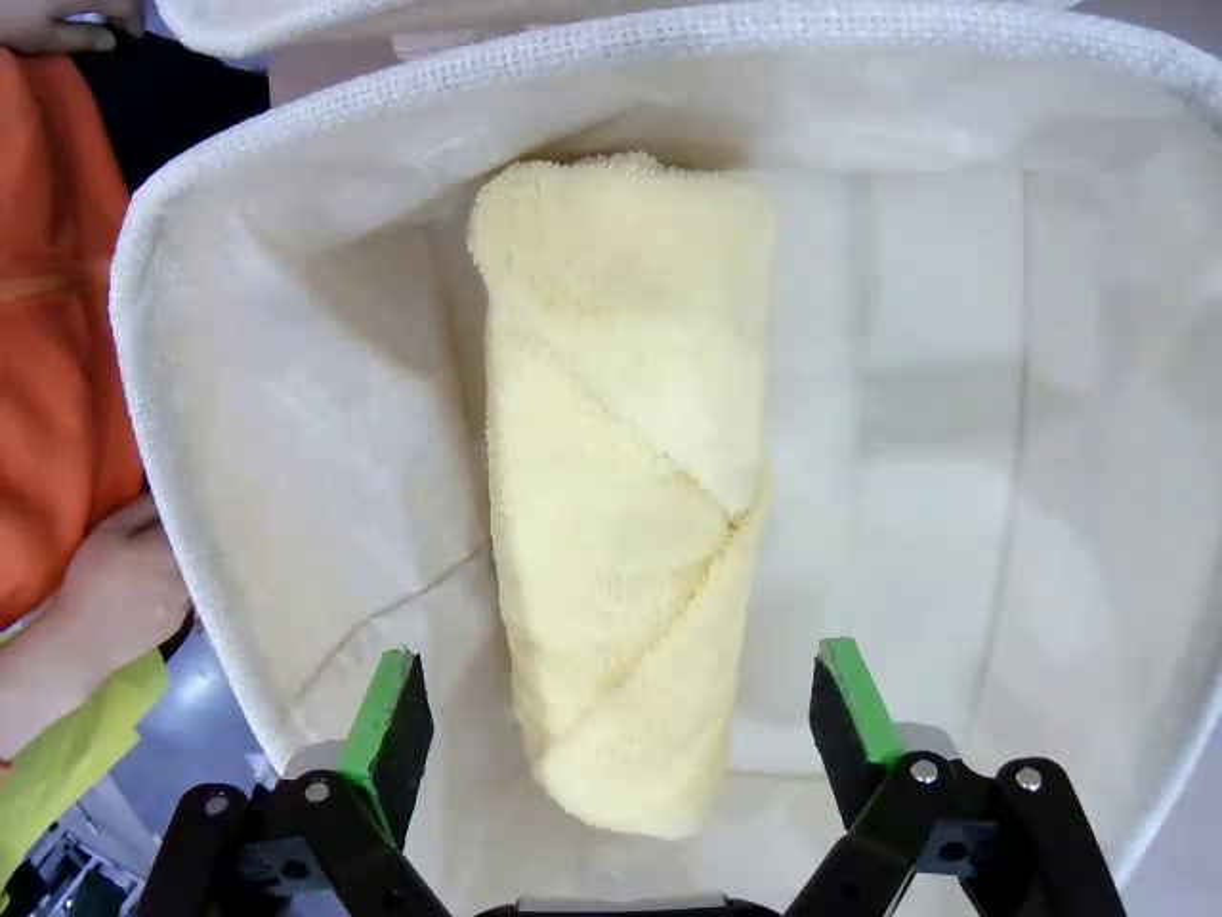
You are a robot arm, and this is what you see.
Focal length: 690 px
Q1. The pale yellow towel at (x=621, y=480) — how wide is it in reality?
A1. A gripper closing on the pale yellow towel at (x=621, y=480) needs an opening of about 81 mm.

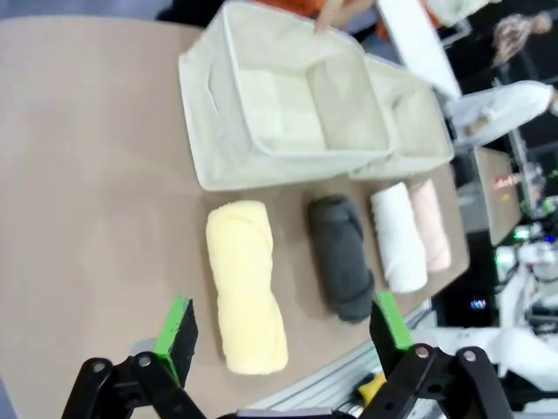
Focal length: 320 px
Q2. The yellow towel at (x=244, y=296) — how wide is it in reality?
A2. A gripper closing on the yellow towel at (x=244, y=296) needs an opening of about 64 mm.

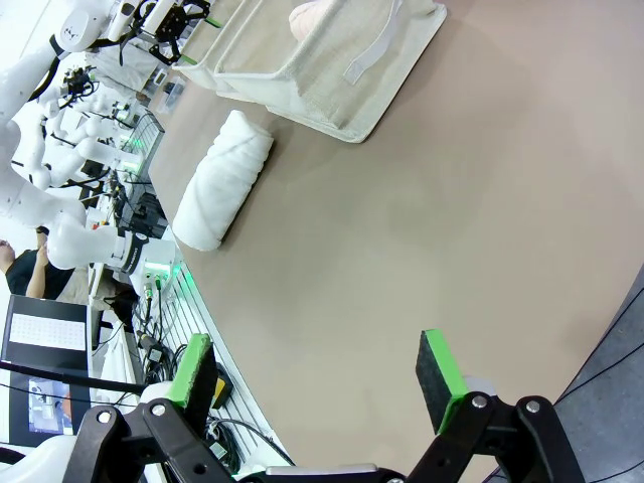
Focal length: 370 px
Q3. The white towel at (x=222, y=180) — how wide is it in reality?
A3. A gripper closing on the white towel at (x=222, y=180) needs an opening of about 88 mm.

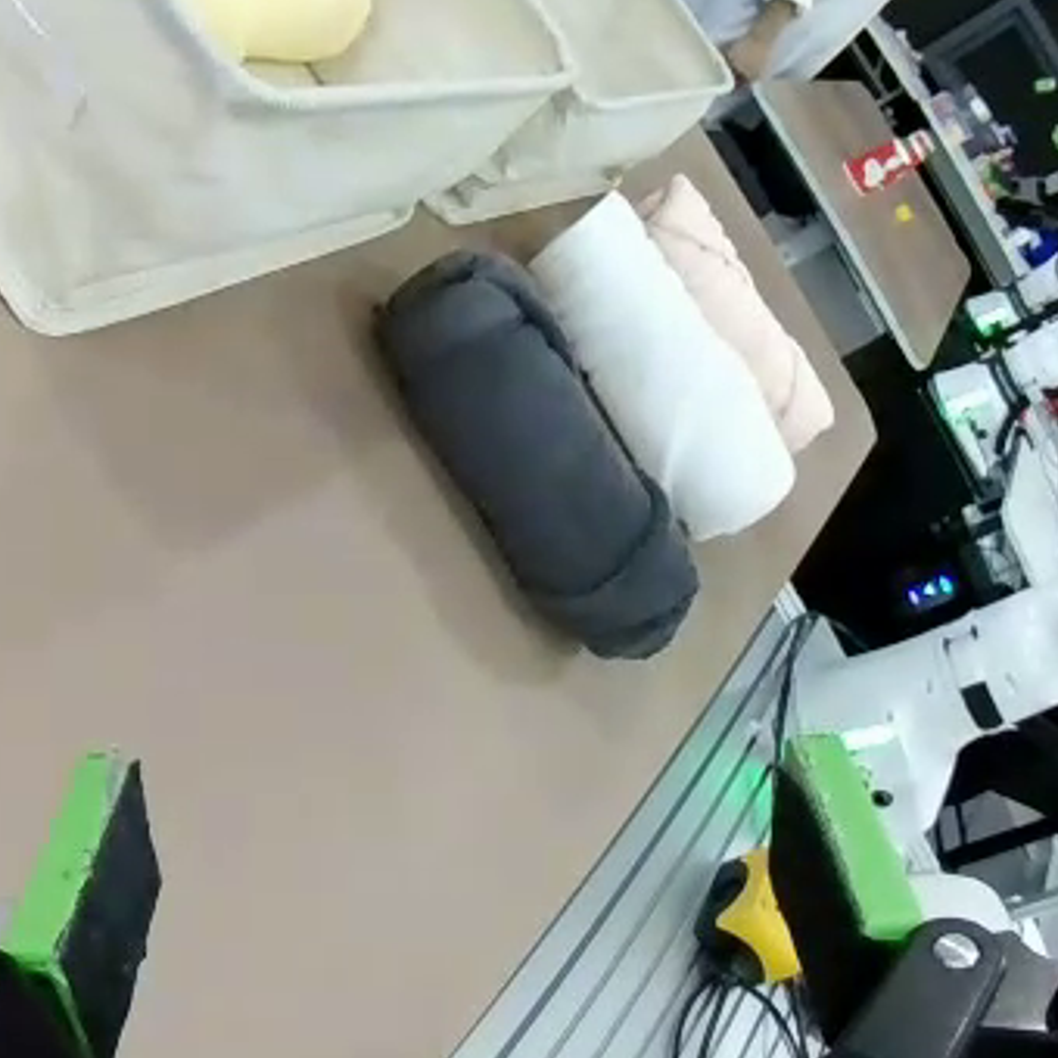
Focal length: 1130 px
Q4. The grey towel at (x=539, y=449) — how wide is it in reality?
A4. A gripper closing on the grey towel at (x=539, y=449) needs an opening of about 81 mm.

